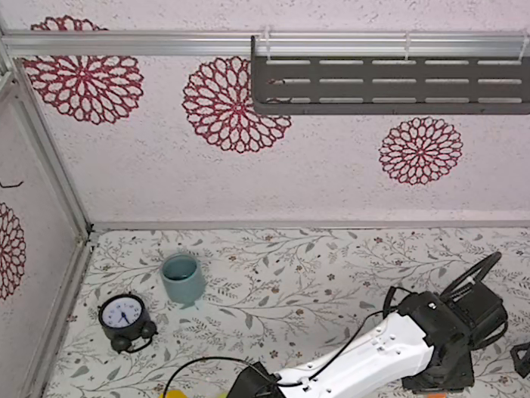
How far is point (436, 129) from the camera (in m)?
1.109
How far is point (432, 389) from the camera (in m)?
0.804
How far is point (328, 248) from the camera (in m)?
1.203
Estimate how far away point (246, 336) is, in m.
1.056
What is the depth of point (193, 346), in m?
1.046
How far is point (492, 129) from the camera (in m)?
1.113
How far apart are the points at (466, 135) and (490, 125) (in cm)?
4.7
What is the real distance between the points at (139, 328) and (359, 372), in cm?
59.5
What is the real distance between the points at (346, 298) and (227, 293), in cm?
23.8
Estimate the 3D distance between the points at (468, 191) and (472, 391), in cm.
46.4
